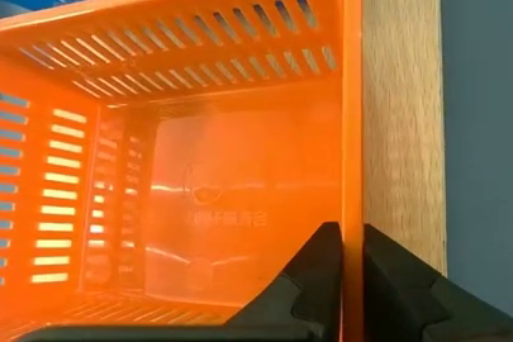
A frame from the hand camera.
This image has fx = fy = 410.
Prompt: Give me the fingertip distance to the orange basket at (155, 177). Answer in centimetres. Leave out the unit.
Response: 11.7

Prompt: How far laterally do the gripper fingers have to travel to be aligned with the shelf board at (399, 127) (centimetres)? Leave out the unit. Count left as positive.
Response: -2.4

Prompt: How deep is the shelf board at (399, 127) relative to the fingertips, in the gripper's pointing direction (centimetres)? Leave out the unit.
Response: 5.9

